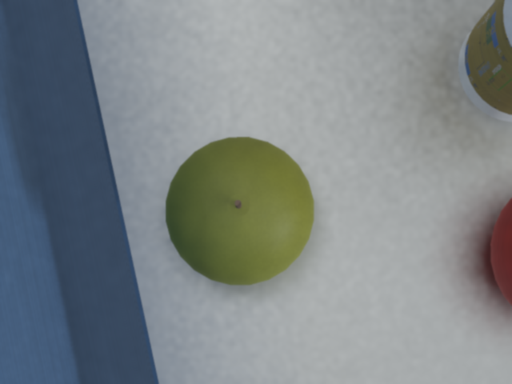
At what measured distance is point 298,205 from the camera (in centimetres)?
40.4

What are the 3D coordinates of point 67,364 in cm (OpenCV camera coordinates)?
(-8.3, 7.6, 44.6)

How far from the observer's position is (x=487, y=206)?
452 mm

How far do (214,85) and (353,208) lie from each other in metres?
0.084

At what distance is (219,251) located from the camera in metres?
0.398

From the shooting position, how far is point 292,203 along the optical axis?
0.402 meters

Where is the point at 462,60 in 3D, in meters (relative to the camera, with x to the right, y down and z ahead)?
(0.091, -0.058, 0.448)

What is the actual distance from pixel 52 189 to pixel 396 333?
0.184 m

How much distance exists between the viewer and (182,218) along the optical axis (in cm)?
40.3

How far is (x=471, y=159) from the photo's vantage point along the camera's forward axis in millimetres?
454

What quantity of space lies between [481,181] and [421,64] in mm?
59

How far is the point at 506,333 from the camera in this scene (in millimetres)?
446

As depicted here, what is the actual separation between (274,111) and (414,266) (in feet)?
0.305

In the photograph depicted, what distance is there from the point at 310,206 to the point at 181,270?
0.238 ft

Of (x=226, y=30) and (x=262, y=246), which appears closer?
(x=262, y=246)

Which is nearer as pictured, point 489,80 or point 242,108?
point 489,80

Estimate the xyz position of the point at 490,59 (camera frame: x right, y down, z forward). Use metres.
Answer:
(0.093, -0.053, 0.403)

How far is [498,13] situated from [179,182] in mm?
140

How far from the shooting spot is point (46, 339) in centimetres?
41.5

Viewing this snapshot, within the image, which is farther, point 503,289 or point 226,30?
point 226,30

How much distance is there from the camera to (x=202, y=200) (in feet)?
1.305
